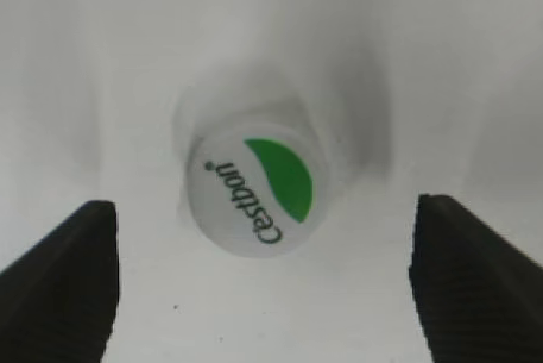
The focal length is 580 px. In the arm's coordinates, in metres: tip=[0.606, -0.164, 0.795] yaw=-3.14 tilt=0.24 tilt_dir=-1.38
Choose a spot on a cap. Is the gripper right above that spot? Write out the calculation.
Cap: at (253, 179)
Spot straight below the gripper: (267, 243)
Offset right in the image ≈ -0.003 m
Offset up in the image ≈ 0.014 m
Image right, in the arm's axes = (cos(yaw), sin(yaw)) = (cos(-3.14), sin(-3.14)) = (-1.000, -0.002)
Image up, in the arm's axes = (-sin(yaw), cos(yaw)) = (0.002, -1.000)
Move = offset right × image right + offset up × image up = -0.003 × (-1.000, -0.002) + 0.014 × (0.002, -1.000) = (0.003, -0.014) m
Goal = tip + move = (0.606, -0.164) + (0.003, -0.014) = (0.609, -0.178) m
Distance to move = √(0.003² + (-0.014)²) = 0.014 m
Lined up (within 0.02 m)? 0.014 < 0.02, so yes
